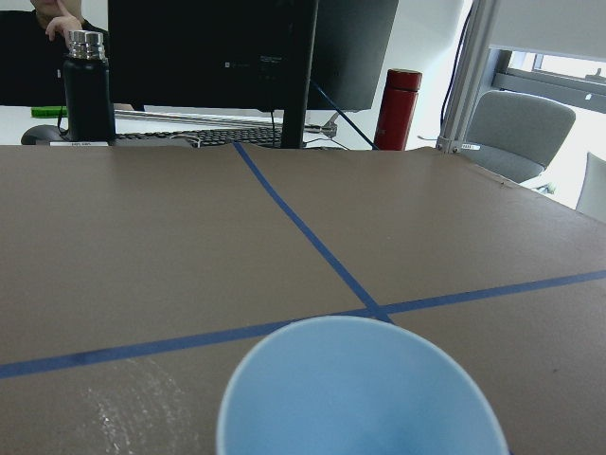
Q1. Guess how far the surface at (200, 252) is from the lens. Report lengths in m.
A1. 0.355

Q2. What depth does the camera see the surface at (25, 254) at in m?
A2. 0.317

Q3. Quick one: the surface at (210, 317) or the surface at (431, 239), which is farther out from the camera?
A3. surface at (431, 239)

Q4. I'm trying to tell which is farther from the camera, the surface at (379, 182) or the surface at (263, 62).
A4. surface at (263, 62)

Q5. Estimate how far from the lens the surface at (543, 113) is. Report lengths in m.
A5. 1.692

